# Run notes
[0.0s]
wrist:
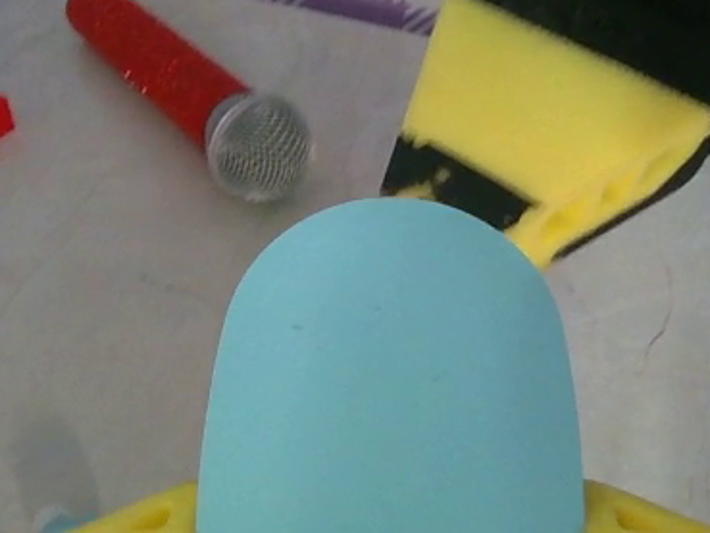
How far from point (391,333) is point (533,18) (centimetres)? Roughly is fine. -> 9 cm
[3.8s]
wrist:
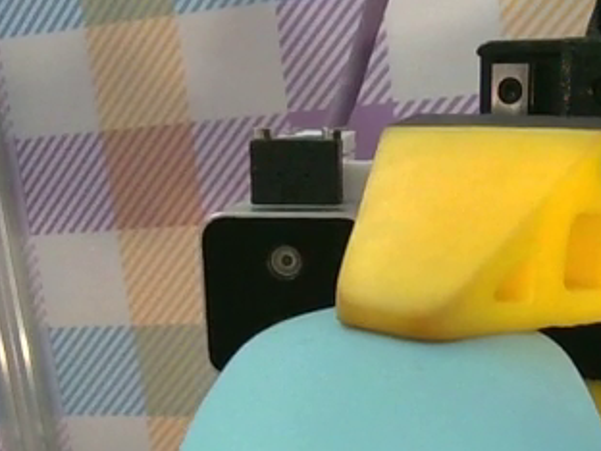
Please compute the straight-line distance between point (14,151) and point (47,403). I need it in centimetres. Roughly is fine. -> 24 cm
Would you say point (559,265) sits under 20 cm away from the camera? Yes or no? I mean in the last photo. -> yes
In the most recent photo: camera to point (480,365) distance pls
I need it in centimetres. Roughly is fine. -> 8 cm
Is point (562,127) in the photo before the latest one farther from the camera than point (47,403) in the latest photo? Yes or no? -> no
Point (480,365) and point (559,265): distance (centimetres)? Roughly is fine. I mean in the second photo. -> 2 cm
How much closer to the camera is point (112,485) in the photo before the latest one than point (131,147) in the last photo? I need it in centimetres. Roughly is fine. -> 43 cm
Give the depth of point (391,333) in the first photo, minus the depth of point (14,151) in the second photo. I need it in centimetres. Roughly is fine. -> -64 cm
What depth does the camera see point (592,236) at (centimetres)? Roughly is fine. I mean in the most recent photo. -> 9 cm
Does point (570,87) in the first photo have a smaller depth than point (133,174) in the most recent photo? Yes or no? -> yes
